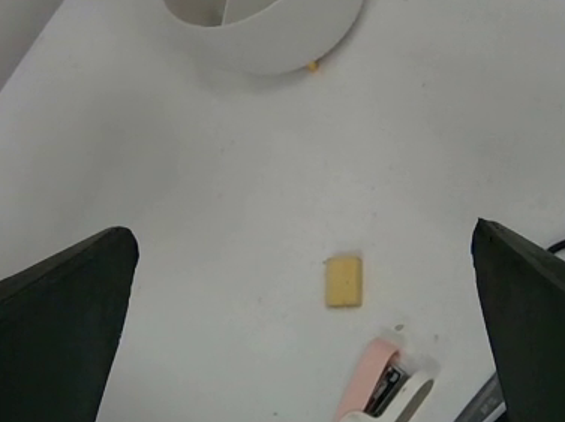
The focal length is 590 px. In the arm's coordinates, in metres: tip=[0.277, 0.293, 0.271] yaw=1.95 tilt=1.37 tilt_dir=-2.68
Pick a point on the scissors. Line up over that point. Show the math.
Scissors: at (486, 404)
Going straight down, the gripper lands at: (488, 364)
Gap right in the picture ≈ -0.003 m
Gap up in the picture ≈ -0.022 m
Picture right, in the arm's axes = (cos(yaw), sin(yaw)) = (cos(1.95), sin(1.95)) = (-0.370, 0.929)
Picture up, in the arm's axes = (-sin(yaw), cos(yaw)) = (-0.929, -0.370)
Move = gap right · picture right + gap up · picture up = -0.003 · (-0.370, 0.929) + (-0.022) · (-0.929, -0.370) = (0.022, 0.005) m
Target = tip + move = (0.277, 0.293) + (0.022, 0.005) = (0.299, 0.298) m
Length of the move = √(0.022² + 0.005²) = 0.023 m
Already lined up (within 0.02 m)? 0.023 ≥ 0.02, so no
